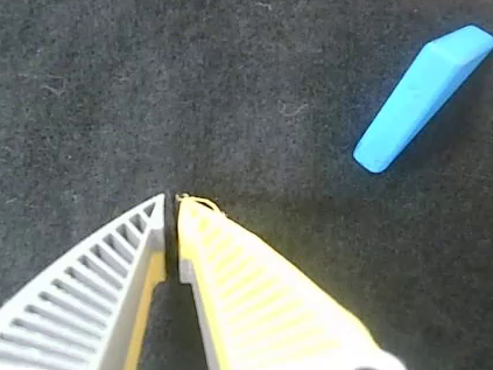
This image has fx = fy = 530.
Q1. Tell me how wide the light blue triangle is. In centimetres, please. Just the number.
A1. 1.2

